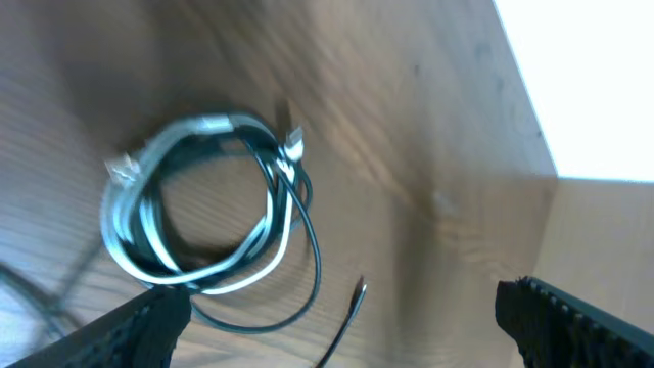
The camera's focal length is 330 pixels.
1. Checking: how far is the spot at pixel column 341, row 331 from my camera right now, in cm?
33.7 cm
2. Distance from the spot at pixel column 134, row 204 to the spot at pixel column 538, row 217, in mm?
873 mm
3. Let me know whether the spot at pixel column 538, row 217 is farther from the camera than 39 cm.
yes
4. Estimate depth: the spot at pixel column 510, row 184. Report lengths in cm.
63.9 cm
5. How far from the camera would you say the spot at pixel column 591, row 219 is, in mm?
777 mm
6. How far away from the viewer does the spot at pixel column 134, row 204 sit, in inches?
7.4 in
